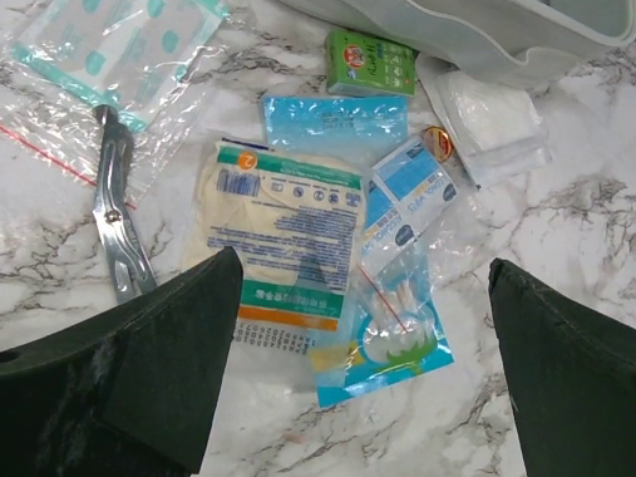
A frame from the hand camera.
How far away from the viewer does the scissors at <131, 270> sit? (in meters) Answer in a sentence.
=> The distance from the camera to the scissors at <131, 270> is 0.240 meters.
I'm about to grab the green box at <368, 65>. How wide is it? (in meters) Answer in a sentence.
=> Width-wise, the green box at <368, 65> comes in at 0.037 meters.
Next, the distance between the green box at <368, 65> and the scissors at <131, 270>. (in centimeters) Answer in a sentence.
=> The segment joining the green box at <368, 65> and the scissors at <131, 270> has a length of 17.8 centimeters.
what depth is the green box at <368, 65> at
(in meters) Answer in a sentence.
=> The green box at <368, 65> has a depth from the camera of 0.305 meters.
